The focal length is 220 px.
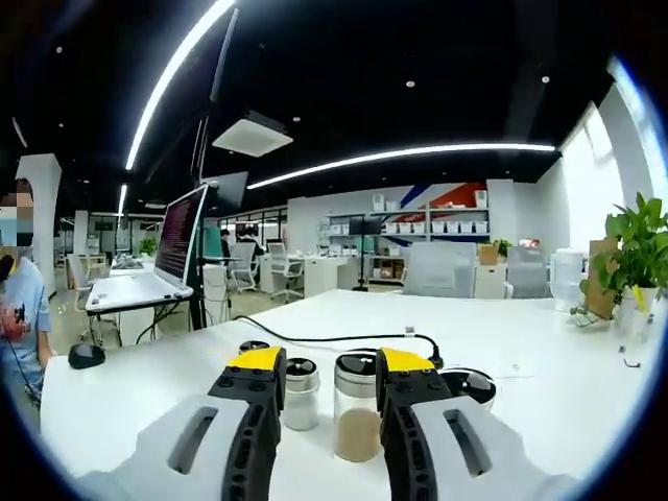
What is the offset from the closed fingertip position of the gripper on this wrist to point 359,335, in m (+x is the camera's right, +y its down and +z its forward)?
(0.057, 0.159, 0.387)

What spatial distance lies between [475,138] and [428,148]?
102.5 centimetres

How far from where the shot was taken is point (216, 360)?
1.125 feet

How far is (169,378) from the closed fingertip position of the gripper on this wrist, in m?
0.346

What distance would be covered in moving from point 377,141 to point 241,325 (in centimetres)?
378.8

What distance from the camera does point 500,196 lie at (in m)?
3.692

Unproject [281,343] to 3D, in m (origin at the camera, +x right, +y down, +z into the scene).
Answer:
(-0.115, 0.214, 0.455)

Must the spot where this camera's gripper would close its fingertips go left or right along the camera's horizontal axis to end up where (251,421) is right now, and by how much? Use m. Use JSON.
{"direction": "left", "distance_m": 0.035}

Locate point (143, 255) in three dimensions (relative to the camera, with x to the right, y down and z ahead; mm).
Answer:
(-2362, 74, 2003)

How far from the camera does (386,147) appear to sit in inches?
145.16

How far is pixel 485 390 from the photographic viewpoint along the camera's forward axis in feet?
0.324

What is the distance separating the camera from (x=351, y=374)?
14.9 cm

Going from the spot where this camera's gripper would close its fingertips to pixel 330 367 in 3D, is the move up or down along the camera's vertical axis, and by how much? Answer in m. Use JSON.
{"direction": "down", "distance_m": 0.159}

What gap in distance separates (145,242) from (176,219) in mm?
2554

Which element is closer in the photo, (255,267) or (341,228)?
(255,267)

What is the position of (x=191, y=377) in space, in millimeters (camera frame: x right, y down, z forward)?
(-237, 216, 268)

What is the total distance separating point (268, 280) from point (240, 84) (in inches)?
126.36

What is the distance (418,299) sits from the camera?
0.861 m

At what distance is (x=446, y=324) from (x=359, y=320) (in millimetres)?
258

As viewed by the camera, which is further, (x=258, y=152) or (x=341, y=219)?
(x=341, y=219)

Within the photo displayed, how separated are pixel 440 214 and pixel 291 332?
4.860m

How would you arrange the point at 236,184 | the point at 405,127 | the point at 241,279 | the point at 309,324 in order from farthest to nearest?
the point at 405,127 > the point at 241,279 > the point at 236,184 > the point at 309,324

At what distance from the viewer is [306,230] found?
5.395 metres

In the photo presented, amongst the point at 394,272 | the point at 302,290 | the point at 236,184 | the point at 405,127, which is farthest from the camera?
the point at 394,272

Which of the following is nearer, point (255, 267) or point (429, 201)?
point (255, 267)

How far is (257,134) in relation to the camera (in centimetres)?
269.8

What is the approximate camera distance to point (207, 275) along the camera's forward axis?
5.702ft
